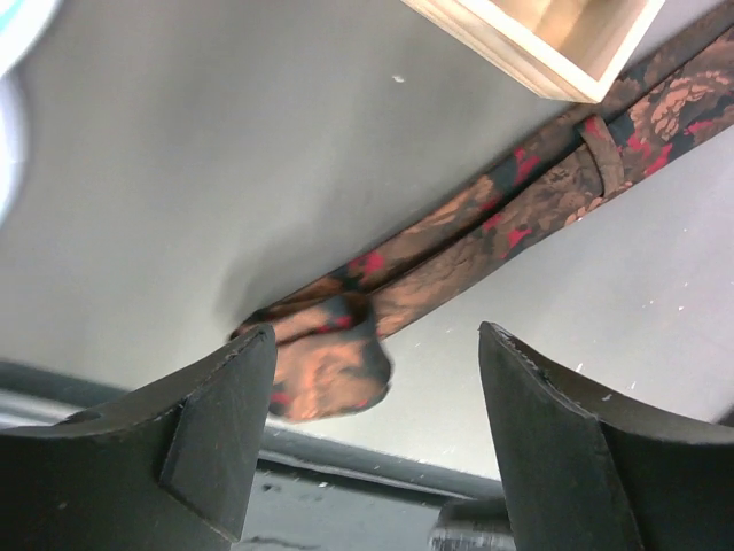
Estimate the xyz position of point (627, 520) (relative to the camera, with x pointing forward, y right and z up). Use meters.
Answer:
(0.063, 0.036, -0.035)

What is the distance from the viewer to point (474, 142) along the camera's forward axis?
9.90 inches

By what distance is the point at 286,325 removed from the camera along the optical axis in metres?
0.22

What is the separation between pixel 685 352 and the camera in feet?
1.19

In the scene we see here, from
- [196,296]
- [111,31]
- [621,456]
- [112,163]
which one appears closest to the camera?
[621,456]

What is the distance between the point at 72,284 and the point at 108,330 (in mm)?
31

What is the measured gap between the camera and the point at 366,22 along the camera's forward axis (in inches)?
8.48

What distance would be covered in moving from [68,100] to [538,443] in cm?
23.4

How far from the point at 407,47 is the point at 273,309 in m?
0.16

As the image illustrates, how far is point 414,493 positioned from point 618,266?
0.24 meters

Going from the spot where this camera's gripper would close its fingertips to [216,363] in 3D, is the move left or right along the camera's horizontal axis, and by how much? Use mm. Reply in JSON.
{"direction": "left", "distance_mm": 38}

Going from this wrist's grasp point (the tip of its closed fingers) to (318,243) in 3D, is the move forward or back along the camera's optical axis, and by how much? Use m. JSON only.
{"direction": "forward", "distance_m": 0.106}

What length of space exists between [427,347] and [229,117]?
0.18 meters

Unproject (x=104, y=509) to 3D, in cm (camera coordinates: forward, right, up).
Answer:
(6.1, -3.7, -3.2)

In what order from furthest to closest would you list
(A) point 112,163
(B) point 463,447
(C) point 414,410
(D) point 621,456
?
(B) point 463,447 > (C) point 414,410 > (A) point 112,163 > (D) point 621,456

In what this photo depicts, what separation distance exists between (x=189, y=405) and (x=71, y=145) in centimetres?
18.6

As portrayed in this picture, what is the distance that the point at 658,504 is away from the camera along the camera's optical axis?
0.06 meters

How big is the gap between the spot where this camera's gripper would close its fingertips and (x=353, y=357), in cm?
7.8

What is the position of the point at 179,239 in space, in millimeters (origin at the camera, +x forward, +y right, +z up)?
(237, -103, 20)

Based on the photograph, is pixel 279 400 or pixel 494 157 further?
pixel 494 157

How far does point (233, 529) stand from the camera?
0.11 metres

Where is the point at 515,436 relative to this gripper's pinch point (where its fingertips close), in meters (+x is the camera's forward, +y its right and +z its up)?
(-0.041, 0.034, -0.020)

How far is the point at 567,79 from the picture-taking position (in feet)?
0.66

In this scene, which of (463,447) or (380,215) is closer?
(380,215)

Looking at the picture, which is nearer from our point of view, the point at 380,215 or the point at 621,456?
the point at 621,456

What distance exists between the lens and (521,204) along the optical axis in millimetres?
261

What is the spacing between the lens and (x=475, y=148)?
253 mm
